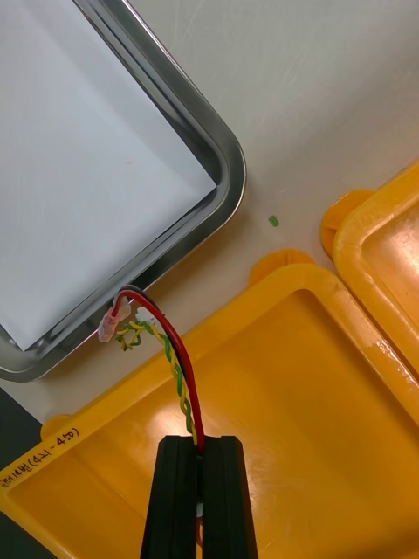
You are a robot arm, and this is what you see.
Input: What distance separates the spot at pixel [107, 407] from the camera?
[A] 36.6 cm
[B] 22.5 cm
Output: [B] 22.5 cm
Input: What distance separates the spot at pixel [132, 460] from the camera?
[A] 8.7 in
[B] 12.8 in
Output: [B] 12.8 in
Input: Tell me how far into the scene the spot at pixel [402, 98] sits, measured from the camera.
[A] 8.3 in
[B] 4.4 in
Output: [A] 8.3 in
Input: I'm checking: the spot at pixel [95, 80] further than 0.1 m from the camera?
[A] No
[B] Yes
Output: [B] Yes
